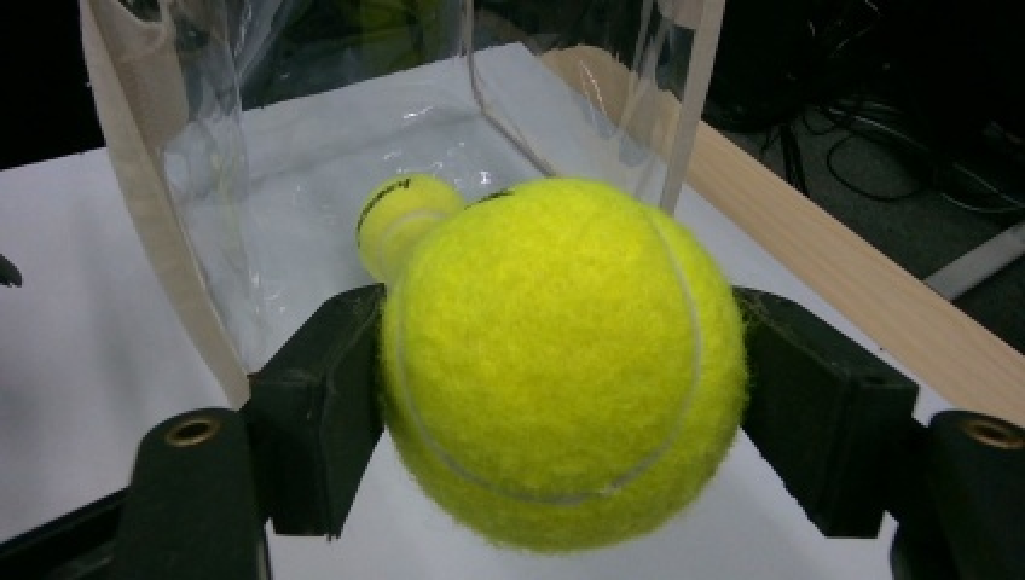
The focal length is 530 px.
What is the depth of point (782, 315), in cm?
8.4
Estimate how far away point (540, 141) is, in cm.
41.3
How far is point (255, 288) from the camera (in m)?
0.310
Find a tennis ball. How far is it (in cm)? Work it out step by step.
Pixel: (414, 199)
Edge pixels: (360, 256), (437, 180)
Apparent span = sqrt((437 - 360)^2 + (256 - 180)^2) = 108 px
True span: about 5.8 cm
Depth = focal length * true span / apparent span = 530 * 5.8 / 108 = 28.5 cm
